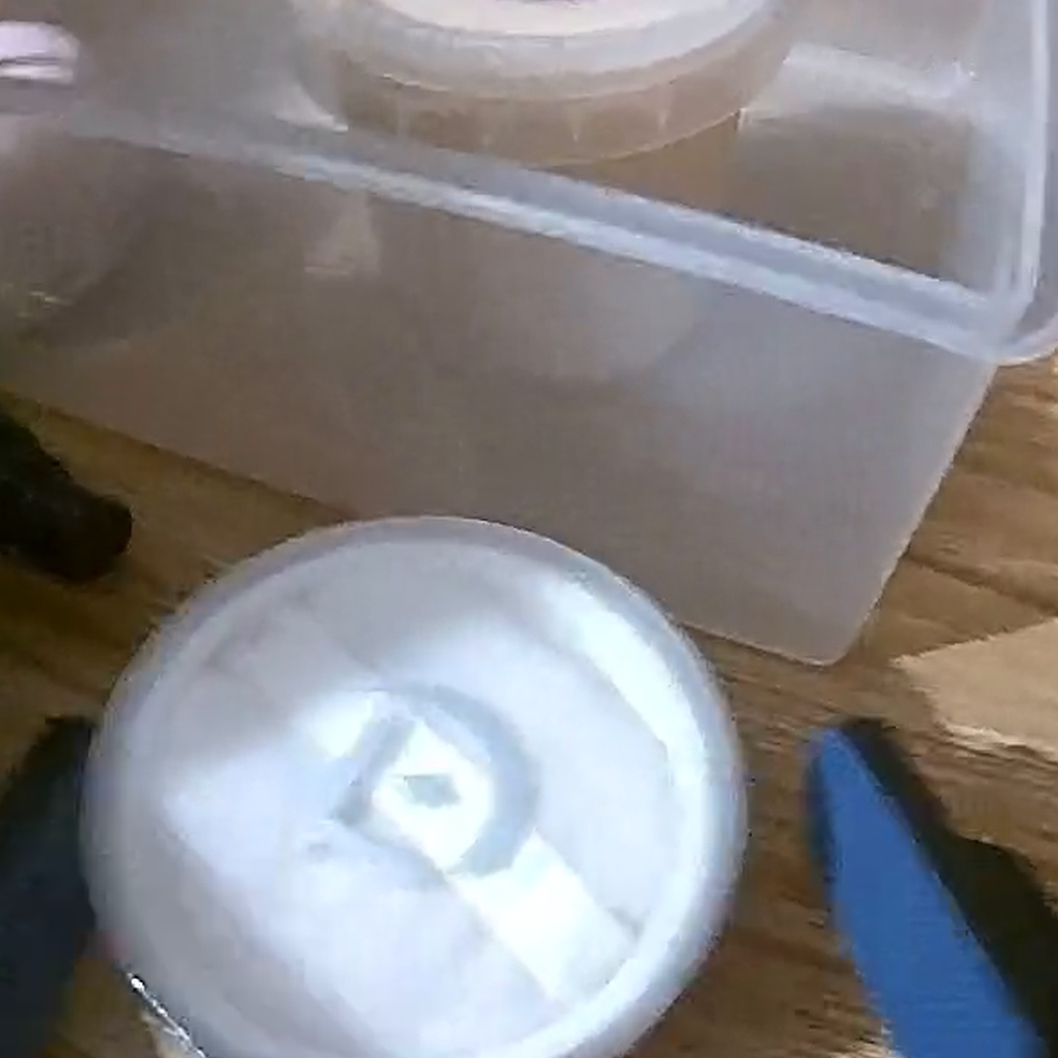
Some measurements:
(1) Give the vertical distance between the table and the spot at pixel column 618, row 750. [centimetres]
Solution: 3.4 centimeters
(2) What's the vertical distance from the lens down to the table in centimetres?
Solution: 13.8 centimeters
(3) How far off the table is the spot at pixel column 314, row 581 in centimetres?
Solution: 3.6 centimeters
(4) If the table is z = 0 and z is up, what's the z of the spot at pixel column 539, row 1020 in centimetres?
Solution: 3.4 centimeters
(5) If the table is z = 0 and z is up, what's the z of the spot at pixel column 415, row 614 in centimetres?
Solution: 3.5 centimeters
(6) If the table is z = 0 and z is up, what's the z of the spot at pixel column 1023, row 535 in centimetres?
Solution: 0.0 centimeters
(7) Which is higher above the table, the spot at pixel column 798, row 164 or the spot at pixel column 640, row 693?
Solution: The spot at pixel column 640, row 693
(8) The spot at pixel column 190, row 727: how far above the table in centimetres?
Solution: 3.5 centimeters
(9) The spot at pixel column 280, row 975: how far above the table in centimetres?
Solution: 3.5 centimeters
